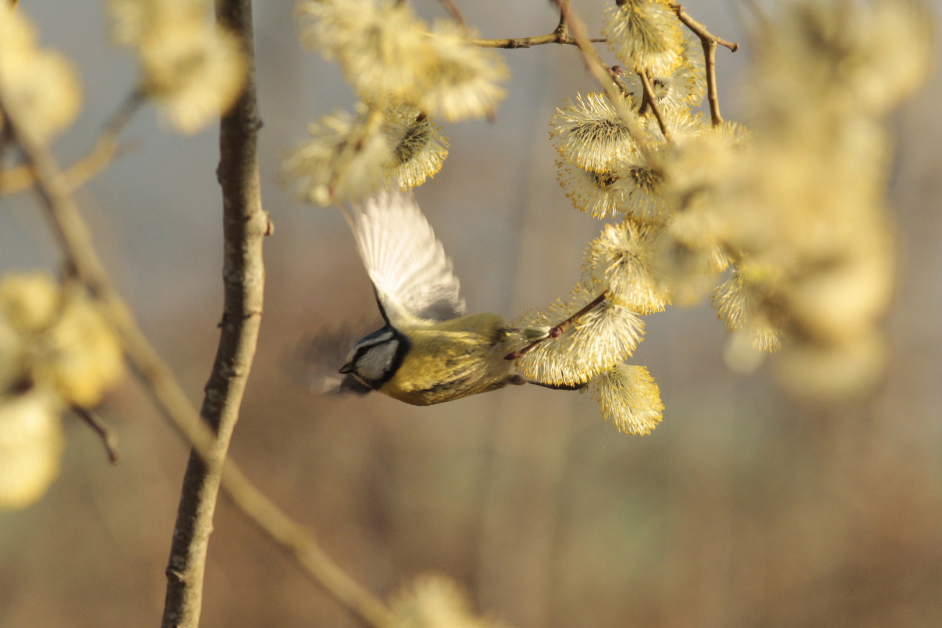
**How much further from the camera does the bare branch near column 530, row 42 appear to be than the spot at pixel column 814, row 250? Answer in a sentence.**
The depth gap between the spot at pixel column 814, row 250 and the farther bare branch near column 530, row 42 is 14.0 cm.

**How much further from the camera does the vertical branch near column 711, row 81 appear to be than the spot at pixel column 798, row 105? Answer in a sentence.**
The depth gap between the spot at pixel column 798, row 105 and the farther vertical branch near column 711, row 81 is 13.5 cm.

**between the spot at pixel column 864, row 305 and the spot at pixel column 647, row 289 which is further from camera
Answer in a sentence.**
In terms of distance to the camera, between the spot at pixel column 864, row 305 and the spot at pixel column 647, row 289 the larger belongs to the spot at pixel column 647, row 289.

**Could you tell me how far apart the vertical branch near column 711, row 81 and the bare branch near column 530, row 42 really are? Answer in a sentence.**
Between the vertical branch near column 711, row 81 and the bare branch near column 530, row 42, the distance is 8.4 cm.

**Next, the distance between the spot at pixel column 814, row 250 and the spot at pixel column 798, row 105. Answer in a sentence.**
From the spot at pixel column 814, row 250 to the spot at pixel column 798, row 105 it is 4.1 cm.

